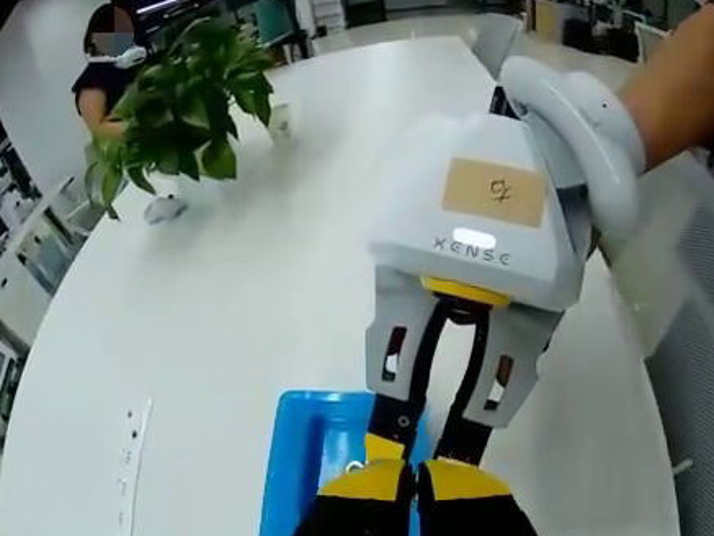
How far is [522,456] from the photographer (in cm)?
22.9

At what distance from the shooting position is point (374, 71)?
1024mm

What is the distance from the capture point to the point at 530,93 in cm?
7.8

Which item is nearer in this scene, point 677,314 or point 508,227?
point 508,227

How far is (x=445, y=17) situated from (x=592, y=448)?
21.357ft

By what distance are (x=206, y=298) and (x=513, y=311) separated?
43.0 centimetres

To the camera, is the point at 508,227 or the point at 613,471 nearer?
the point at 508,227

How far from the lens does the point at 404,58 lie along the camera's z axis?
43.30 inches

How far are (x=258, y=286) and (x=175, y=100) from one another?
0.313 metres

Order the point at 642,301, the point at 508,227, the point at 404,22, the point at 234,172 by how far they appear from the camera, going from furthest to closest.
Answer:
the point at 404,22
the point at 234,172
the point at 642,301
the point at 508,227

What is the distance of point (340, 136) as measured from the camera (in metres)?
0.691

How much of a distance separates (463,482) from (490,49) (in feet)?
3.970

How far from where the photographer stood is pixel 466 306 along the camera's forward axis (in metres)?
0.147

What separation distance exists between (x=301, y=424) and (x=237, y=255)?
298 mm

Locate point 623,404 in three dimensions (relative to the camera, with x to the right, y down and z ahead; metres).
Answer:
(0.237, 0.119, 0.224)

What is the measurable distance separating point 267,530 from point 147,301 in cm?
43.5

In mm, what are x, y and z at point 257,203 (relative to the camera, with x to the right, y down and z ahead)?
(-177, -115, 586)

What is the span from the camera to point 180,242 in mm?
583

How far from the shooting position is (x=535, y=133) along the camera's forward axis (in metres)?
0.081

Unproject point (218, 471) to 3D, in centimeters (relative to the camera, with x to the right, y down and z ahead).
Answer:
(-15.0, 19.7, 28.6)

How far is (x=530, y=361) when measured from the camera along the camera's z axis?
0.433ft

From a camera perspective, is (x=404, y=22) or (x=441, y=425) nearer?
(x=441, y=425)

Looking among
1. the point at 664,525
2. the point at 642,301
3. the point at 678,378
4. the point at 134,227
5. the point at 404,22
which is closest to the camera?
the point at 664,525
